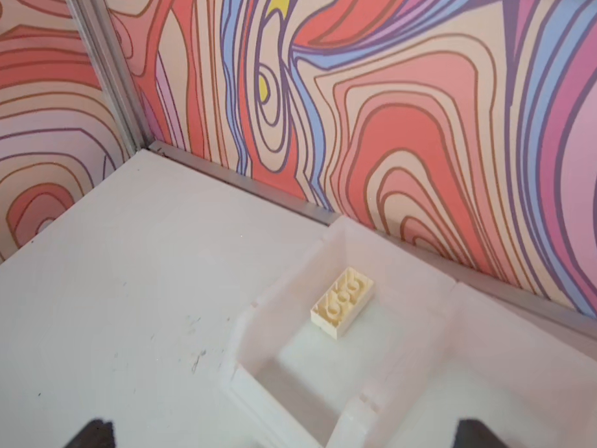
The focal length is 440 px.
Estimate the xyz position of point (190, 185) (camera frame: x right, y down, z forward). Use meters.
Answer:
(-0.158, -0.053, 0.616)

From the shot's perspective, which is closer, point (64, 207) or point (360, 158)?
point (360, 158)

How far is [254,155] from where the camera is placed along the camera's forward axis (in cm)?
60.8

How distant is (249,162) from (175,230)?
140 mm

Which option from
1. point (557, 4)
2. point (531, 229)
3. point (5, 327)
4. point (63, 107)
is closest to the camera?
point (557, 4)

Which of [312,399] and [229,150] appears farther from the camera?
[229,150]

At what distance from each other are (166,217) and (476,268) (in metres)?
0.388

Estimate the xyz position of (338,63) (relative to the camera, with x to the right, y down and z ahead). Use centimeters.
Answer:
(3.9, -15.6, 44.4)

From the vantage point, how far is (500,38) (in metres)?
0.348

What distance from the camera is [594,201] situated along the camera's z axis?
15.09 inches

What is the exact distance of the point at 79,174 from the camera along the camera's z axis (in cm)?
67.3

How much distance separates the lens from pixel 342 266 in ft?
1.518

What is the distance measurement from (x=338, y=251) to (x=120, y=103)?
1.463 ft

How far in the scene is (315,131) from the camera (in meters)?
0.517

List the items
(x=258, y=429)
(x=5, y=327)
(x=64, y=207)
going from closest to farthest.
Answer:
(x=258, y=429) → (x=5, y=327) → (x=64, y=207)

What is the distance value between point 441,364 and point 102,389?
32.2 cm

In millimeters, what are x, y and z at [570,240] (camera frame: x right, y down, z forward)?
(251, 13, 419)

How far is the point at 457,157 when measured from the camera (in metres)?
0.432

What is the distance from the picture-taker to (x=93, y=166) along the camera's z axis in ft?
2.266

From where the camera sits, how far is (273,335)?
1.380 feet

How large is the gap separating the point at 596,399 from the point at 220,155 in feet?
1.681

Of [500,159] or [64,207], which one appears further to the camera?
[64,207]

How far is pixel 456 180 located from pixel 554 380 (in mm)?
185
